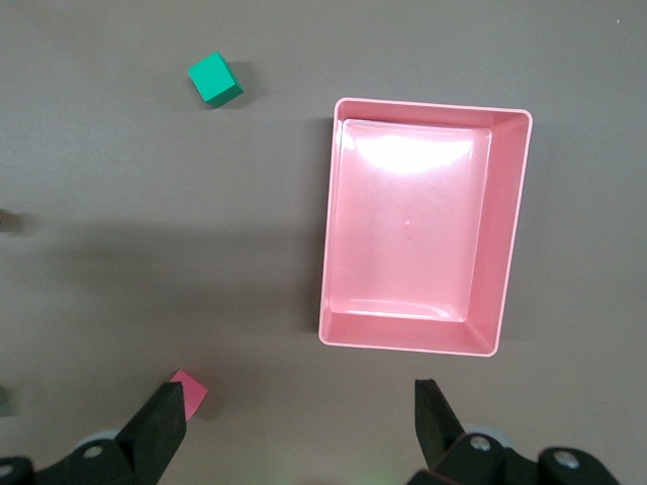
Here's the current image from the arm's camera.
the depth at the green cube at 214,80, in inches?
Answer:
approx. 20.6 inches
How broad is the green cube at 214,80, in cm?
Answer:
approx. 5.4 centimeters
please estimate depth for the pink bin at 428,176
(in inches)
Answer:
approx. 23.0 inches
